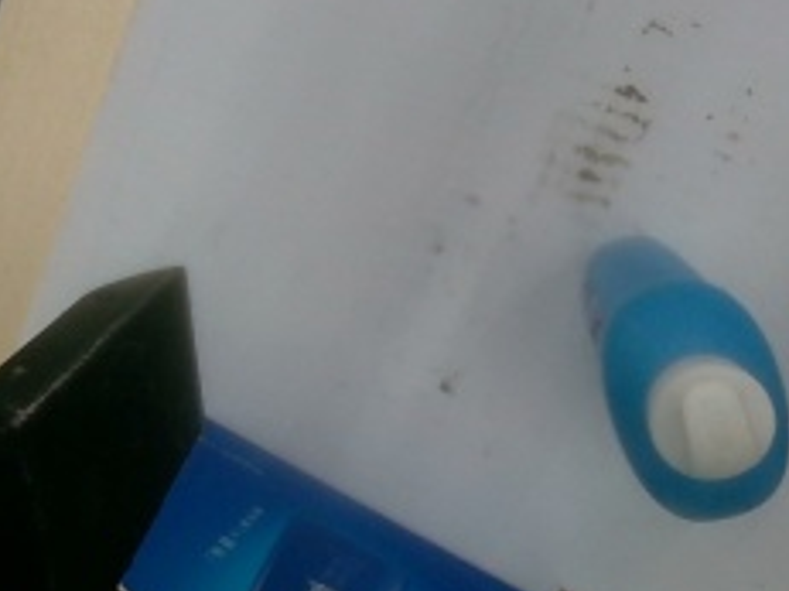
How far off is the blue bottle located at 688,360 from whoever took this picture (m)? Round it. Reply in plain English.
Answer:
The range from the camera to the blue bottle located at 688,360 is 0.20 m.
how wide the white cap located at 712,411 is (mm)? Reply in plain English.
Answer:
Side to side, the width of the white cap located at 712,411 is about 32 mm.
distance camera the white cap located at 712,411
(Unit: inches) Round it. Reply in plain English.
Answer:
The white cap located at 712,411 appears at a camera distance of 8 in.
